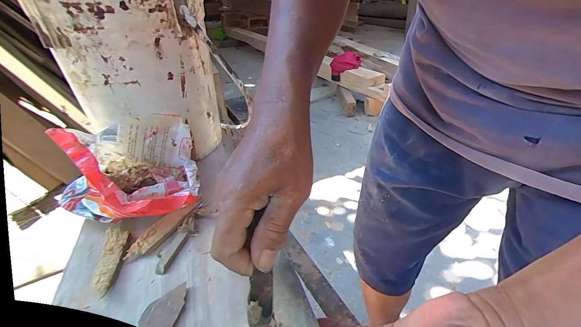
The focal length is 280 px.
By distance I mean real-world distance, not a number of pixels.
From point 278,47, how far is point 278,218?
0.161 meters

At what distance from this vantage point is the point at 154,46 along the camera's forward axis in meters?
0.310

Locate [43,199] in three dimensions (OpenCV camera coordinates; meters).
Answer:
(-1.283, 0.187, 1.432)

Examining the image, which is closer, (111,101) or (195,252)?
(195,252)

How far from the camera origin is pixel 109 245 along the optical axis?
0.894ft

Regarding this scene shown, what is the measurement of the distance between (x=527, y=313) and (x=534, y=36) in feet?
0.625

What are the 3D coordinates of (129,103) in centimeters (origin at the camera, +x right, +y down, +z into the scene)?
(-19.3, -7.2, 33.2)

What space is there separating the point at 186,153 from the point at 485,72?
0.352m

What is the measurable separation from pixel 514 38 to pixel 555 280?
6.83 inches

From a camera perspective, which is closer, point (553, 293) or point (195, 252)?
point (553, 293)

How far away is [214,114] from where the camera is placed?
1.377ft

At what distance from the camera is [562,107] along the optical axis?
0.239m

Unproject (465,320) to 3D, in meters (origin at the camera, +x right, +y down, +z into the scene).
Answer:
(0.108, 0.097, 0.170)

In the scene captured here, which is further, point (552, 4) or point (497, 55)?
point (497, 55)

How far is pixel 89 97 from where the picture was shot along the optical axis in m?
0.336

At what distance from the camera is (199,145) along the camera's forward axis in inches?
15.90

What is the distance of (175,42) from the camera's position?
0.326 meters

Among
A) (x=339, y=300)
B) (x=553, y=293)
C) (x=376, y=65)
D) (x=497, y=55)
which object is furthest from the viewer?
(x=376, y=65)

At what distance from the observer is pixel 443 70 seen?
305 mm

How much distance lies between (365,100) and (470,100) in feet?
5.748

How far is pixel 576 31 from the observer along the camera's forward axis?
0.185 m

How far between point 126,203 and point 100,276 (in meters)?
0.067

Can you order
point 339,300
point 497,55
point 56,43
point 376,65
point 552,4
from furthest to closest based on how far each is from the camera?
point 376,65 > point 339,300 > point 56,43 > point 497,55 > point 552,4
